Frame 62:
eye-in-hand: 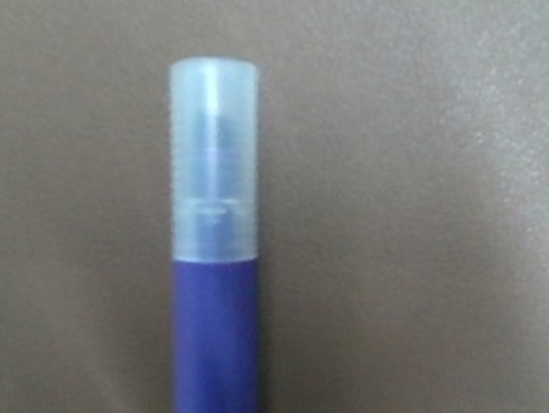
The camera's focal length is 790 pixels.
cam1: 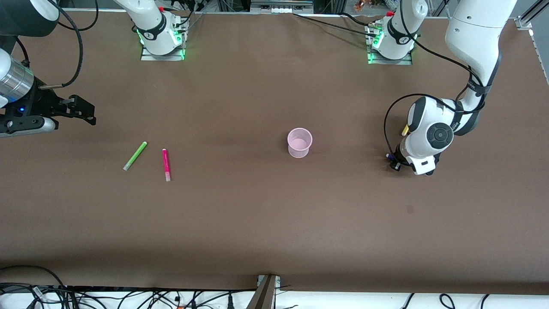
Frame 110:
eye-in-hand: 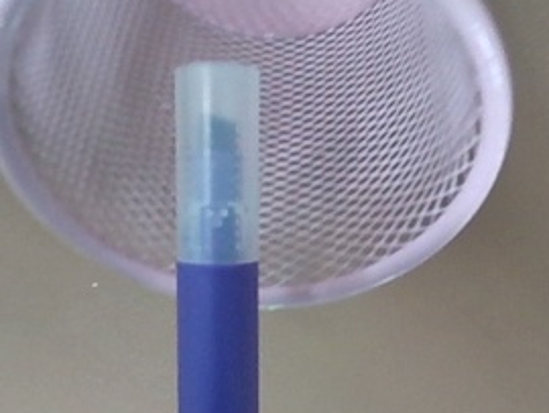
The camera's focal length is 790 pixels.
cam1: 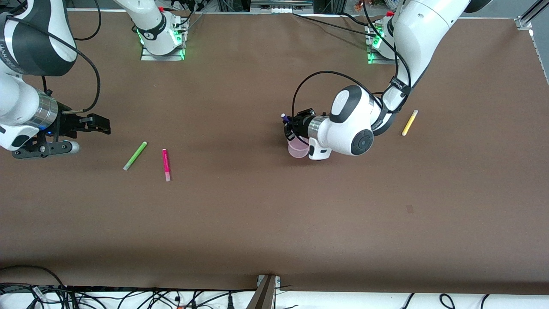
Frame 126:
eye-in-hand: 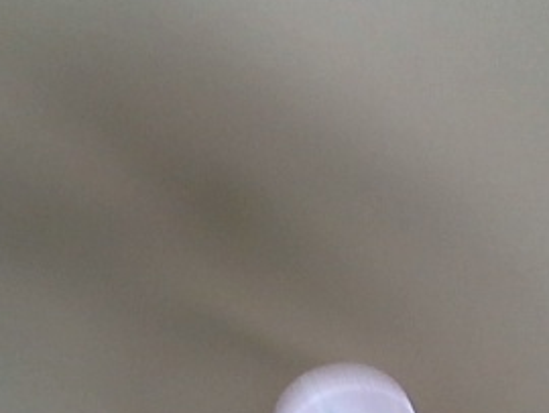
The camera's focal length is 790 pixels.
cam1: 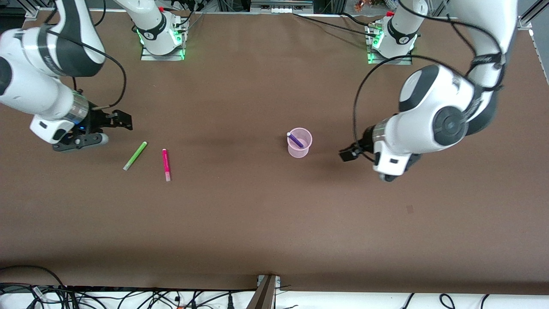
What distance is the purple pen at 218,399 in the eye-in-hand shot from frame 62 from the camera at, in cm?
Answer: Approx. 13.9 cm
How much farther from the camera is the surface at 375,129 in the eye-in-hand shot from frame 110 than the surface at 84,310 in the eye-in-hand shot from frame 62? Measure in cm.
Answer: 2.5 cm
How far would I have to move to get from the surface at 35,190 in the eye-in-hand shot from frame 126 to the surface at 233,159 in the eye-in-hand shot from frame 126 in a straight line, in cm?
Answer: Approx. 10.2 cm
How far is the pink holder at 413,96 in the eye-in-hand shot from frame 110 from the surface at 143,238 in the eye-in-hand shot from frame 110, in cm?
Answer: Approx. 6.5 cm
